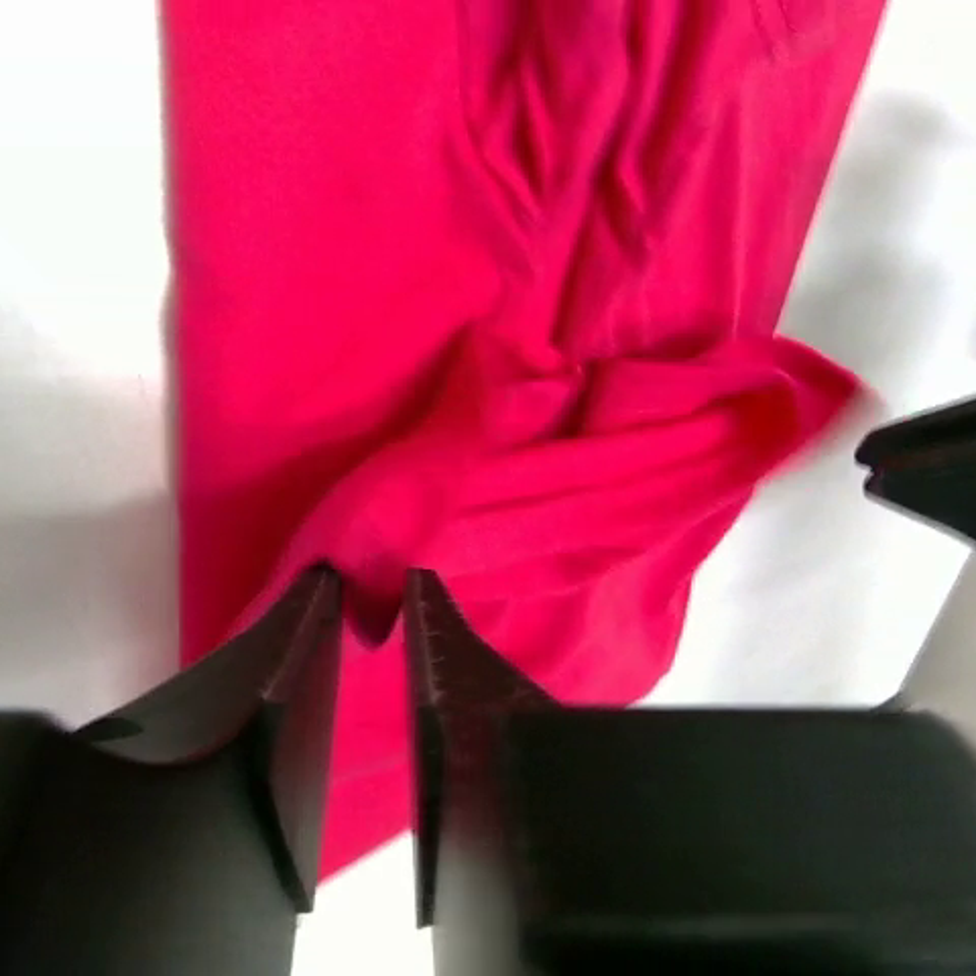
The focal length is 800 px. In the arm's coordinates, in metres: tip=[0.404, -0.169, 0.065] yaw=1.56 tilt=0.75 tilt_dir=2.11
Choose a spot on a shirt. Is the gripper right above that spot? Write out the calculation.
Shirt: at (375, 245)
Going straight down, the gripper lands at: (243, 484)
Offset right in the picture ≈ 0.036 m
Offset up in the picture ≈ 0.048 m
Picture right, in the arm's axes = (cos(yaw), sin(yaw)) = (cos(1.56), sin(1.56)) = (0.011, 1.000)
Picture up, in the arm's axes = (-sin(yaw), cos(yaw)) = (-1.000, 0.011)
Move = offset right × picture right + offset up × picture up = 0.036 × (0.011, 1.000) + 0.048 × (-1.000, 0.011) = (-0.048, 0.037) m
New position = tip + move = (0.404, -0.169) + (-0.048, 0.037) = (0.356, -0.132) m
Distance to move = √((-0.048)² + 0.037²) = 0.061 m
Lined up (within 0.02 m)? 0.061 ≥ 0.02, so no
